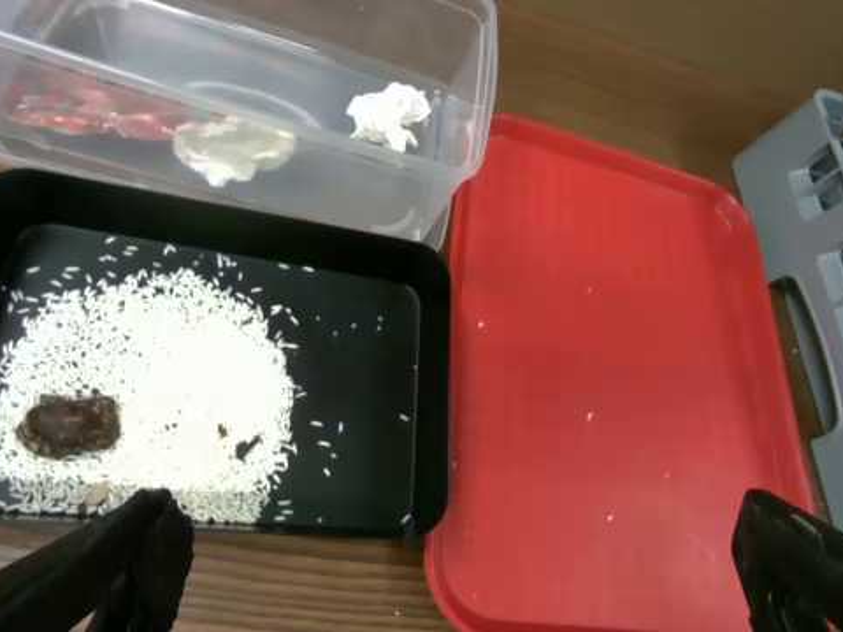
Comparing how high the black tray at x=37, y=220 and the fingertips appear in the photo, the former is higher.
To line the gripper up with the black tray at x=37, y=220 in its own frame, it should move 10 inches to the left and 1 inch down.
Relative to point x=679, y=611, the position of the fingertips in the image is higher.
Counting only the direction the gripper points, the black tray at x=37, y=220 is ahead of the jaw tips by 10 inches.
